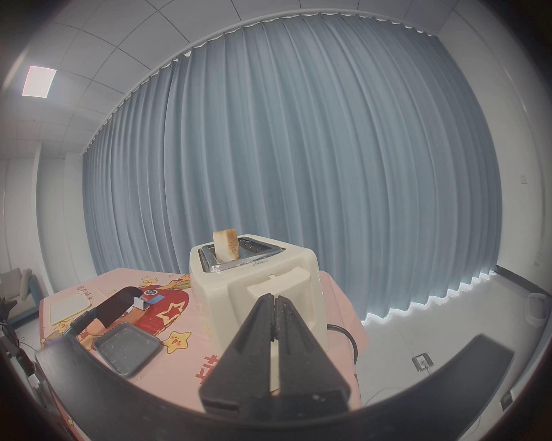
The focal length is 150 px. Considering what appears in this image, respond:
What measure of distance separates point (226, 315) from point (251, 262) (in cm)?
5.6

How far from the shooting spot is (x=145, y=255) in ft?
4.06

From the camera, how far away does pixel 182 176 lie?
1.04 meters

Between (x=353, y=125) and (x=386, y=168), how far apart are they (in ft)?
1.14

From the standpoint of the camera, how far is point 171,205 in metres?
1.04

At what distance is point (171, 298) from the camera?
343 millimetres

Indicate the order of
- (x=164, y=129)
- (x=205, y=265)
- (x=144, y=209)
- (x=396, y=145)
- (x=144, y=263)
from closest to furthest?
(x=205, y=265) < (x=396, y=145) < (x=164, y=129) < (x=144, y=209) < (x=144, y=263)

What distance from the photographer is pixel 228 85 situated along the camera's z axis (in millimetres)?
877

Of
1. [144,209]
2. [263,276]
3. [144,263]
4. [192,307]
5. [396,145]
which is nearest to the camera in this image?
[263,276]

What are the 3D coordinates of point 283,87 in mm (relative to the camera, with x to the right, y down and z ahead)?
(52, -919, 818)

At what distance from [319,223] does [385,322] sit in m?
0.98

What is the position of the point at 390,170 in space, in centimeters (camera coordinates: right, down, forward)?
(72.4, -31.8, 78.1)

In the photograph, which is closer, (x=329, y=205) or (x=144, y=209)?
(x=329, y=205)

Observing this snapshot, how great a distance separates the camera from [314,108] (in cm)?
80.2

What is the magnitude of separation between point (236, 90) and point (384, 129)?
42.96 inches

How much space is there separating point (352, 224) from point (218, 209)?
0.89m

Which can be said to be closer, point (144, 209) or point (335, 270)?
point (335, 270)

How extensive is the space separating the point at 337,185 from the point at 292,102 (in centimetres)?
63.6

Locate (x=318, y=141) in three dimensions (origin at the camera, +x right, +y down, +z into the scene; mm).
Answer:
(262, -490, 842)

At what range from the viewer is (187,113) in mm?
943

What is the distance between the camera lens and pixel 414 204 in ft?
2.53

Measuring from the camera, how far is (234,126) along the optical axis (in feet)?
3.01

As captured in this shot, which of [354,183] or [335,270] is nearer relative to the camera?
[354,183]
